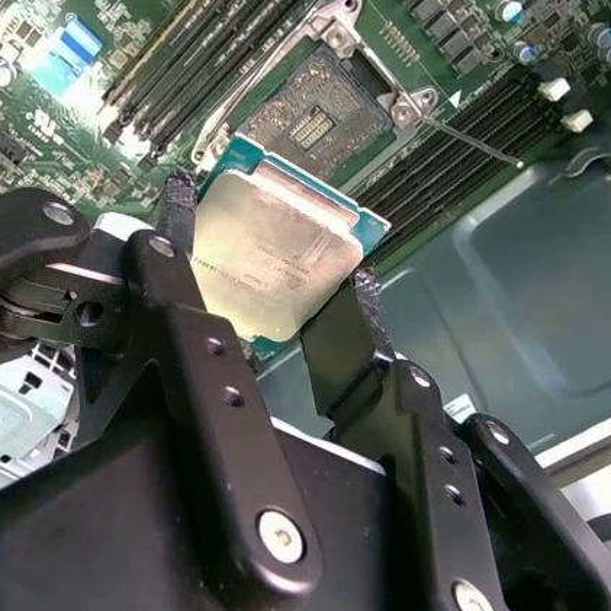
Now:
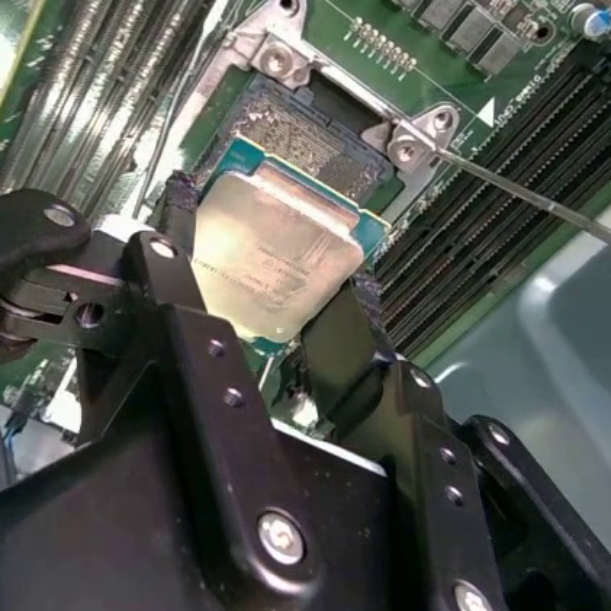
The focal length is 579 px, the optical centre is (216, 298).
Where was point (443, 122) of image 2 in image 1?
[427, 100]
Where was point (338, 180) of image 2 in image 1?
[355, 125]
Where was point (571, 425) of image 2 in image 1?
[475, 298]
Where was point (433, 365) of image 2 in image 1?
[390, 271]
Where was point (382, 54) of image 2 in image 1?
[399, 47]
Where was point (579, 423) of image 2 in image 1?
[481, 296]
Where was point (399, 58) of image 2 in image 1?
[410, 52]
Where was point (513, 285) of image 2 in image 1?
[452, 219]
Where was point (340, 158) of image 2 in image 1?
[360, 111]
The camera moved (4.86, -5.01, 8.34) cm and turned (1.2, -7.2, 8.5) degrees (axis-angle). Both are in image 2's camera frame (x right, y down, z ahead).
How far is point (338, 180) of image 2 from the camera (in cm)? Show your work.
Match in image 1: (355, 125)
Lens distortion: small
Without the rotation = (355, 125) rotated by (-1.2, 7.2, -8.5) degrees = (406, 107)
Parallax in y = 107 - 180 = -73 px
Pixels from centre = 107 - 298 = -191 px
Depth = (focal length × move down - pixels from centre × move ahead) / parallax = (579 × (-5.01) - (-191) × 8.34) / (-73) = (-2900.79 - (-1592.94)) / (-73) = -1307.85 / (-73) = 17.9 cm
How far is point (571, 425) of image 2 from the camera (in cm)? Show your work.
Match in image 1: (475, 298)
Lens distortion: small
Without the rotation = (475, 298) rotated by (-1.2, 7.2, -8.5) degrees = (565, 264)
Parallax in y = 264 - 425 = -161 px
Pixels from centre = 264 - 298 = -34 px
Depth = (focal length × move down - pixels from centre × move ahead) / parallax = (579 × (-5.01) - (-34) × 8.34) / (-161) = (-2900.79 - (-283.56)) / (-161) = -2617.23 / (-161) = 16.3 cm
